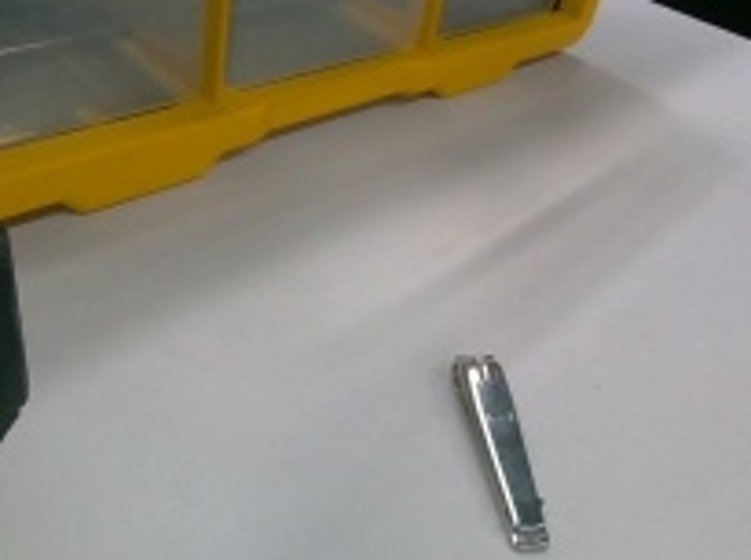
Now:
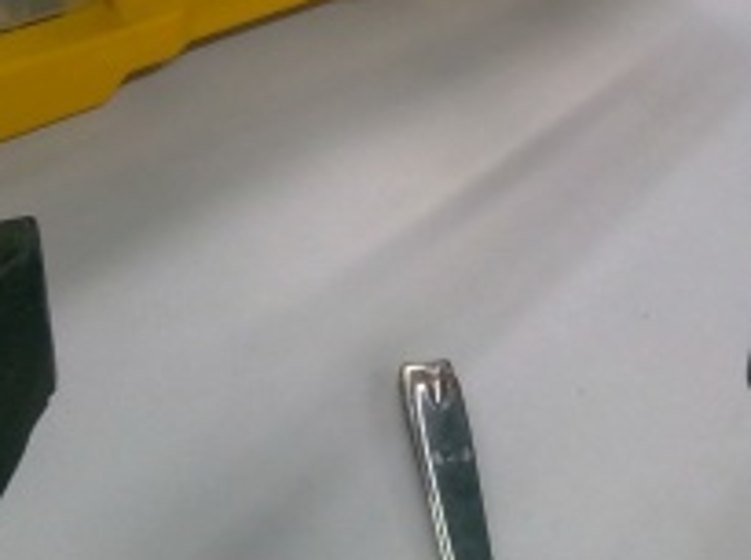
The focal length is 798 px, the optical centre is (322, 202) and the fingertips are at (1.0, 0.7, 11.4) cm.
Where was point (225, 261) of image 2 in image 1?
[305, 290]
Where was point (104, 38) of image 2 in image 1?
[207, 123]
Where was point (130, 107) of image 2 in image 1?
[221, 181]
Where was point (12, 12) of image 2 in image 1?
[134, 103]
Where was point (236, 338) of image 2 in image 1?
[319, 342]
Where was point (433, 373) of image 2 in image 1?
[481, 361]
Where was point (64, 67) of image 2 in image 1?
[174, 145]
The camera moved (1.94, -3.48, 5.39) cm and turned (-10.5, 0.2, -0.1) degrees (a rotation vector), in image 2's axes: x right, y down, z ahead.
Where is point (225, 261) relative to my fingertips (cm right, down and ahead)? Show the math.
In image 1: (305, 290)
Lens distortion: small
With the camera's turn undone = (305, 290) rotated by (10.5, -0.2, 0.1) degrees = (302, 143)
Parallax in y = 143 - 261 = -118 px
Pixels from centre = 143 - 202 = -59 px
Depth = (focal length × move down - pixels from centre × move ahead) / parallax = (798 × (-3.48) - (-59) × 5.39) / (-118) = (-2777.04 - (-318.01)) / (-118) = -2459.03 / (-118) = 20.8 cm
Right of the camera = (x - centre x) × depth / focal length = (225 - 322) × 20.8 / 798 = -2.5 cm
Down from the camera = (y - centre y) × depth / focal length = (261 - 202) × 20.8 / 798 = 1.5 cm
Offset = (right, down, depth) - fingertips = (-2.5, 1.5, 20.8) - (1.0, 0.7, 11.4) = (-3.5, 0.8, 9.4) cm
Between the fingers? no
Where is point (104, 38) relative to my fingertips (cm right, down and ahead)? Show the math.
In image 1: (207, 123)
Lens distortion: small
With the camera's turn undone = (207, 123) rotated by (10.5, -0.2, 0.1) degrees = (200, -29)
Parallax in x = 200 - 104 = 96 px
Pixels from centre = 200 - 322 = -122 px
Depth = (focal length × move right - pixels from centre × move ahead) / parallax = (798 × 1.94 - (-122) × 5.39) / 96 = (1548.12 - (-657.58)) / 96 = 2205.7 / 96 = 23.0 cm
Right of the camera = (x - centre x) × depth / focal length = (104 - 322) × 23.0 / 798 = -6.3 cm
Down from the camera = (y - centre y) × depth / focal length = (38 - 202) × 23.0 / 798 = -4.7 cm
Offset = (right, down, depth) - fingertips = (-6.3, -4.7, 23.0) - (1.0, 0.7, 11.4) = (-7.3, -5.4, 11.6) cm
Between the fingers? no
